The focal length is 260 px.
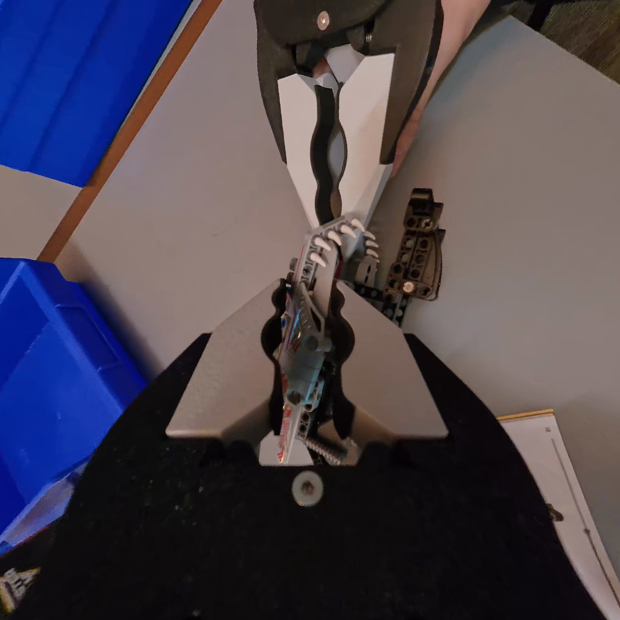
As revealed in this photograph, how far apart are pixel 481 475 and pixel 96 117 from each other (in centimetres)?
39.4

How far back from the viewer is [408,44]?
0.104 m

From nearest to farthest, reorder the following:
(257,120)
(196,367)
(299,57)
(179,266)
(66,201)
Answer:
1. (196,367)
2. (299,57)
3. (257,120)
4. (179,266)
5. (66,201)

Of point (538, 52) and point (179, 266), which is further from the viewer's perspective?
point (179, 266)

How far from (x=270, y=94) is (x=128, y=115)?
0.768 feet

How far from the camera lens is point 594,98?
16.3cm

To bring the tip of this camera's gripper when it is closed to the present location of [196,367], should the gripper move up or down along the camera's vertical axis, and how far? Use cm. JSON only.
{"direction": "down", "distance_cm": 3.2}

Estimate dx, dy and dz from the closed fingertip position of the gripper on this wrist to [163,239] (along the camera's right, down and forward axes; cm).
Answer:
(-15.0, -5.8, 11.3)

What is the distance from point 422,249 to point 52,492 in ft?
0.962

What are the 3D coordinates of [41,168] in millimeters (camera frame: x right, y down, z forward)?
(-262, -138, 254)

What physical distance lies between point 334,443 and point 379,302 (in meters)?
0.088

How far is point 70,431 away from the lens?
0.308m

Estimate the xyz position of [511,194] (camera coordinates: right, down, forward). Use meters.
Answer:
(0.138, -0.079, 0.177)

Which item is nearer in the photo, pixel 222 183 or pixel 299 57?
pixel 299 57

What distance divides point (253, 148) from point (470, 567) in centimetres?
27.9

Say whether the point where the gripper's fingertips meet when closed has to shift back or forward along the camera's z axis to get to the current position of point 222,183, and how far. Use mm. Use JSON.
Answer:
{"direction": "forward", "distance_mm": 92}

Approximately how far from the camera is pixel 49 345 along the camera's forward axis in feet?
1.031

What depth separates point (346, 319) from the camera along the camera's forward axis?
103 millimetres

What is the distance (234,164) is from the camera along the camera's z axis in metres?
0.240

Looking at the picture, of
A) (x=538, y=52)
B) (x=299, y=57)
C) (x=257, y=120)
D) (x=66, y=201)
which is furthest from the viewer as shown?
(x=66, y=201)

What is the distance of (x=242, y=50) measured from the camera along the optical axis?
235mm

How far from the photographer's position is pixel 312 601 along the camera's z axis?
3.8 centimetres

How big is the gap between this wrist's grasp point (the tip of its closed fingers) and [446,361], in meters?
0.120

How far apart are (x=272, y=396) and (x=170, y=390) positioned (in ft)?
0.096

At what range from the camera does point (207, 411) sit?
0.068 m

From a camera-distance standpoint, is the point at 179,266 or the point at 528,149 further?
the point at 179,266

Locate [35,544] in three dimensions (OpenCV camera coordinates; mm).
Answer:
(-170, 145, 161)
